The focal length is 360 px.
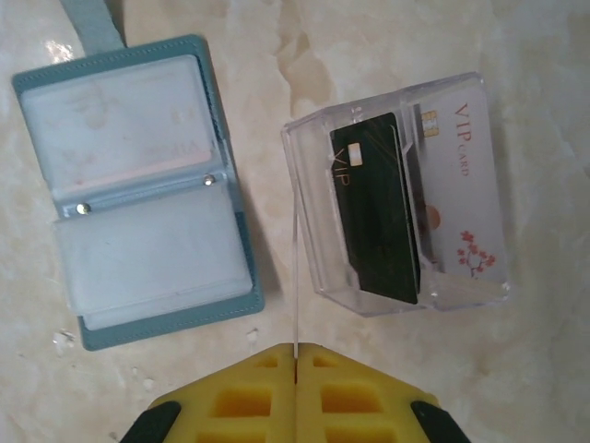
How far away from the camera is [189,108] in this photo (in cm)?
19.6

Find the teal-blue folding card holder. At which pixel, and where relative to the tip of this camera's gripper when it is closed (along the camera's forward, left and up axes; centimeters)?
(138, 184), offset (10.6, 8.7, 5.8)

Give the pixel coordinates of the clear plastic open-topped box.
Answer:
(461, 293)

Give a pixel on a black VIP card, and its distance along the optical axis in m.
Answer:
[372, 208], 0.180 m

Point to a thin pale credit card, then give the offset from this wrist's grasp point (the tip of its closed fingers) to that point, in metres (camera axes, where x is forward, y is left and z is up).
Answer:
(295, 278), offset (0.129, 0.000, 0.003)

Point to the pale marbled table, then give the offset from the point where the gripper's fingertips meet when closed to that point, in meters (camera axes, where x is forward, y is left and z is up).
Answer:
[396, 45], offset (0.112, -0.057, 0.138)

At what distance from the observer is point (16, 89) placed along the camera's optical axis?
0.19 metres

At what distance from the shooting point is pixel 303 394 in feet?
0.22

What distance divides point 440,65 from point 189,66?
141mm

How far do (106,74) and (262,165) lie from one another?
0.313 feet

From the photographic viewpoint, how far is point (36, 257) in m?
0.21

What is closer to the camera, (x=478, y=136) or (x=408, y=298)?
(x=478, y=136)

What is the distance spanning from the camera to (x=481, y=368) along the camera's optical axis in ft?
0.79

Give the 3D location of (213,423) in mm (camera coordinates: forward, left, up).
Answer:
(58, 13, -32)

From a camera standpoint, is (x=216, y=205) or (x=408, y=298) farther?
(x=216, y=205)

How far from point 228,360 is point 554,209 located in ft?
0.74

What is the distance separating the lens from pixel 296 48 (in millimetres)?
202

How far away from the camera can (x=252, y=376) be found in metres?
0.07

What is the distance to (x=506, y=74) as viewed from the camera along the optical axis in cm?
21.1

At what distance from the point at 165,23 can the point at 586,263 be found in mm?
295

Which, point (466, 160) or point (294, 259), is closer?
point (466, 160)

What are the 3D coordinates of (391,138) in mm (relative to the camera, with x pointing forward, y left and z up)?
(160, -42, 38)
